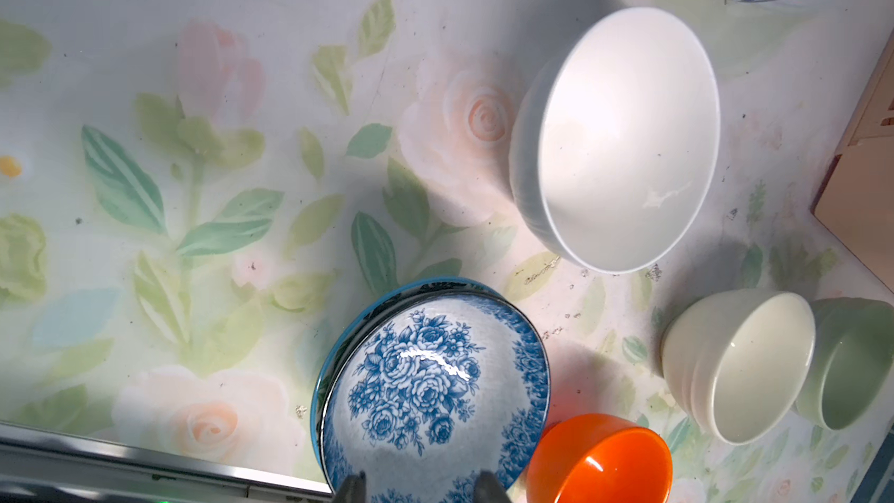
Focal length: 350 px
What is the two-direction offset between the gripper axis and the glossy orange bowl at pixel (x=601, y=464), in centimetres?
14.6 cm right; 16.6 cm down
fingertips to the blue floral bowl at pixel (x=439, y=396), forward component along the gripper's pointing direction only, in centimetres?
around 9.7 cm
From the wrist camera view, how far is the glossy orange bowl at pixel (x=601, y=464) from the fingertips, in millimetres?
around 255 mm
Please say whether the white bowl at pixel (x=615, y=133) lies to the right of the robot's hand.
yep
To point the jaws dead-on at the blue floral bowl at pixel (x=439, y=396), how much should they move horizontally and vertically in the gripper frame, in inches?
0.5 in right; 2.7 in down
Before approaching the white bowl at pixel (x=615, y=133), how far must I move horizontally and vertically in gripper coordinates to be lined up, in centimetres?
12.5 cm right; 6.2 cm up
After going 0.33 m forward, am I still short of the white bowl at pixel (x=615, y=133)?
nope
